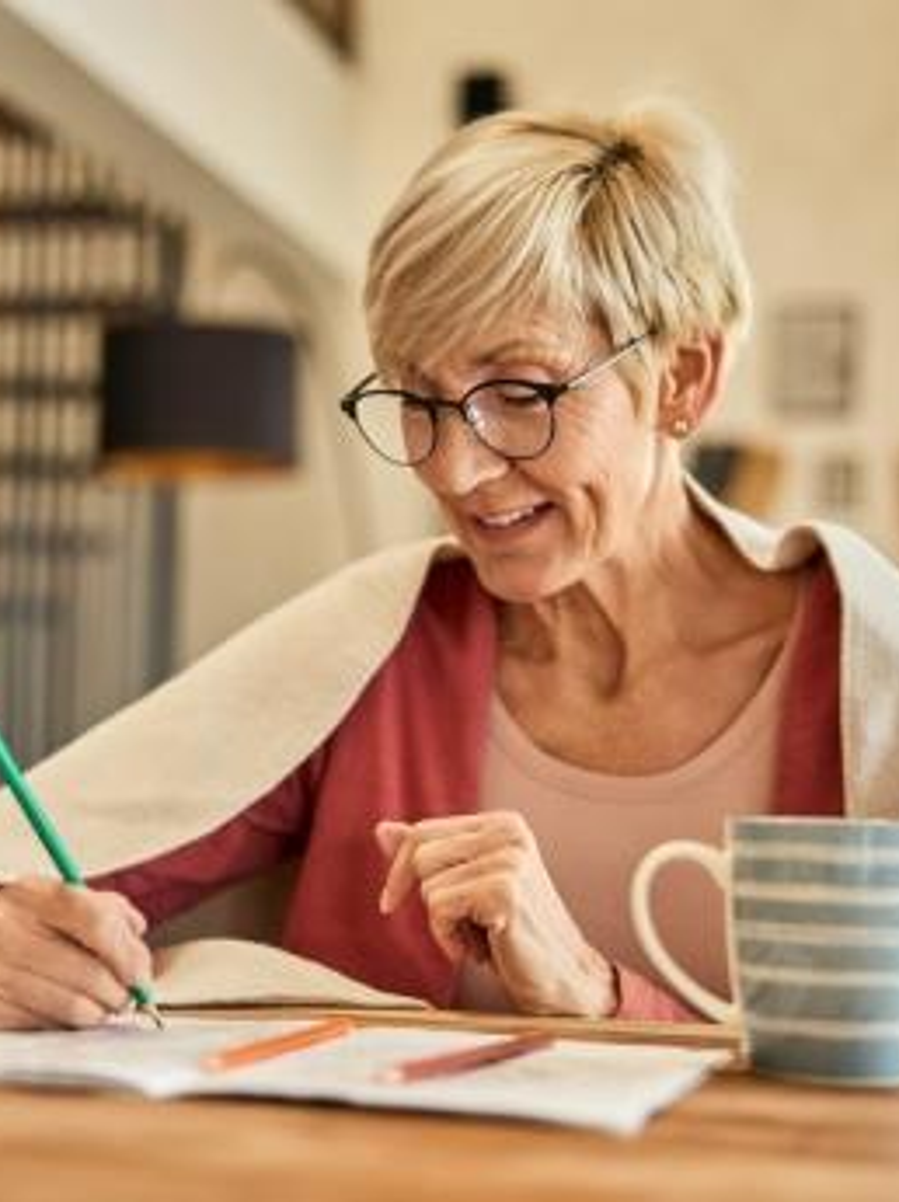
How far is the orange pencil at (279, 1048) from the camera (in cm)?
97.9
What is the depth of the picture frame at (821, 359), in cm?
629.7
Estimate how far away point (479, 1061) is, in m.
0.929
